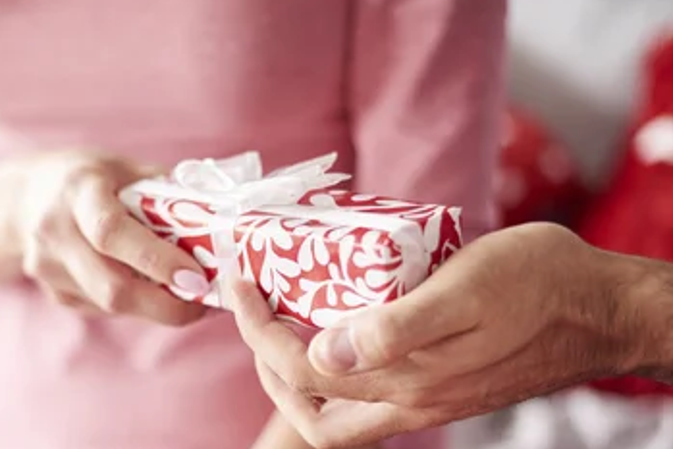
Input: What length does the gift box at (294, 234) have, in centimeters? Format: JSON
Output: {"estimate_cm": 14.7}
